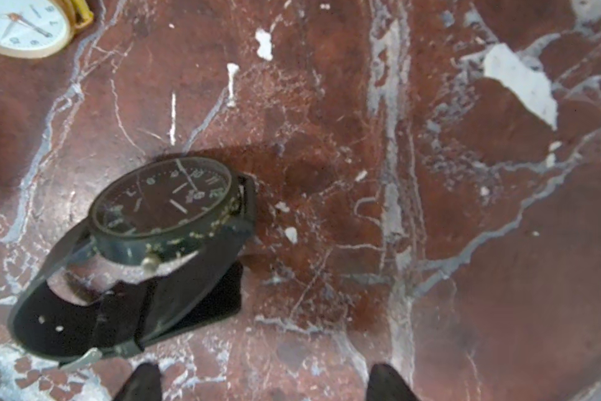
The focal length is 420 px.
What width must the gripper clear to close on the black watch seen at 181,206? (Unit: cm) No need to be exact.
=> 4 cm.
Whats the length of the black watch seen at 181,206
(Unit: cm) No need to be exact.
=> 7 cm.
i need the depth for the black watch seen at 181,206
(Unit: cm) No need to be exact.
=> 11 cm.
